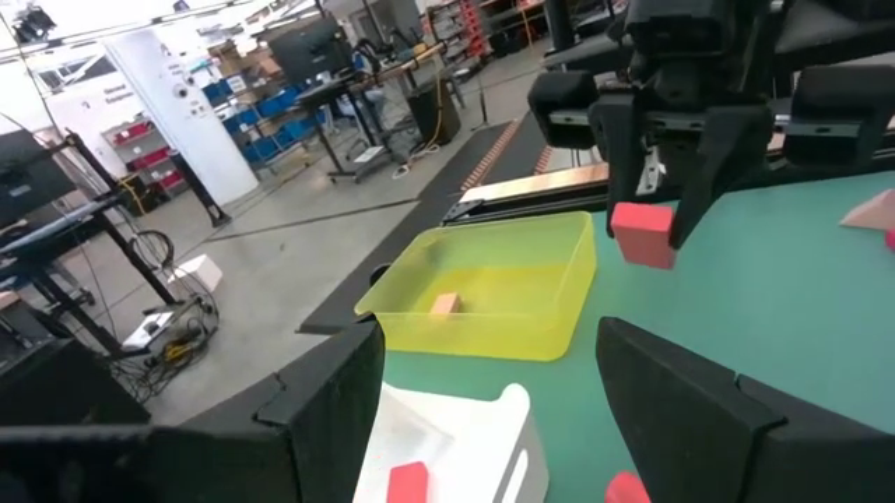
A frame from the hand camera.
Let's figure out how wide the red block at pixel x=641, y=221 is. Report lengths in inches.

around 1.0 in

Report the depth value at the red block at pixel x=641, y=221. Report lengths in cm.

around 24.2 cm

